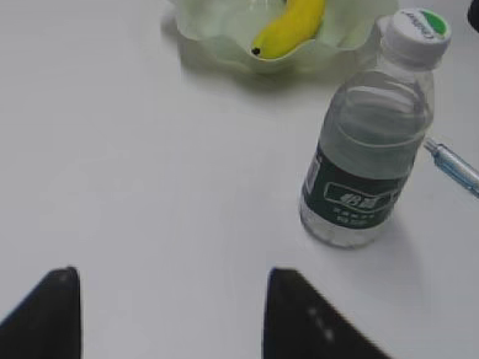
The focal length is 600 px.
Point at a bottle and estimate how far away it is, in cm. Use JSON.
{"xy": [370, 142], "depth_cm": 34.6}
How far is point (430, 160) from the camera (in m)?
0.480
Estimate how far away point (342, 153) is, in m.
0.360
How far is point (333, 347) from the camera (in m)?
0.087
